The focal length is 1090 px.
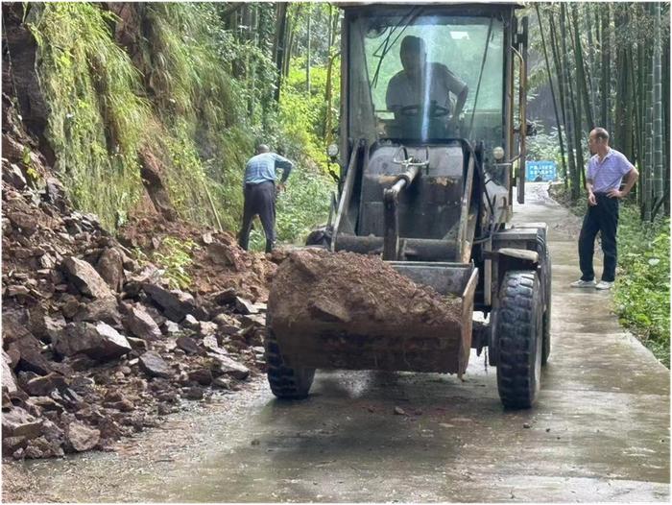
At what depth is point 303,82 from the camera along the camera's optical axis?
106ft

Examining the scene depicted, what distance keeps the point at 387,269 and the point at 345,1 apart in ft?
8.16

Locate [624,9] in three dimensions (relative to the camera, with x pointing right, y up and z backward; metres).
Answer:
(4.28, 3.61, -16.20)

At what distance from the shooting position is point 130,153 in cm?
1176

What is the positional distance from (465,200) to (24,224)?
3502 mm

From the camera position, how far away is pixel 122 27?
43.1ft

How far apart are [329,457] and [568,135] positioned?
18604 millimetres

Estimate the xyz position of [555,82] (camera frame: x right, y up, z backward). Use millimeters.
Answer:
(6810, 5290, -33938)

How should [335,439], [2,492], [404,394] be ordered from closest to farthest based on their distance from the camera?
[2,492]
[335,439]
[404,394]

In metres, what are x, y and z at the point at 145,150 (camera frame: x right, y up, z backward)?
(-2.22, 1.19, -12.75)

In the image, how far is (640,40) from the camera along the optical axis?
14867mm

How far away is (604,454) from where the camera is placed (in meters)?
6.05

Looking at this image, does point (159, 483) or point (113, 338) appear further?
point (113, 338)

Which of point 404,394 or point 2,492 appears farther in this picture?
point 404,394

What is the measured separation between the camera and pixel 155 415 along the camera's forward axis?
6.95 meters

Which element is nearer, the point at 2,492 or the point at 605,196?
the point at 2,492

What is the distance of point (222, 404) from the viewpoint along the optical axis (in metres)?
7.29

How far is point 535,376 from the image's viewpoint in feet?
22.9

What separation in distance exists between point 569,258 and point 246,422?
9609mm

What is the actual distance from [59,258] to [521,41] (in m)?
3.96

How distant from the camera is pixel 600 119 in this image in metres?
21.5

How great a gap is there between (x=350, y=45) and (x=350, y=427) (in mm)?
3089

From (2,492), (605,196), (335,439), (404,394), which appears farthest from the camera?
(605,196)
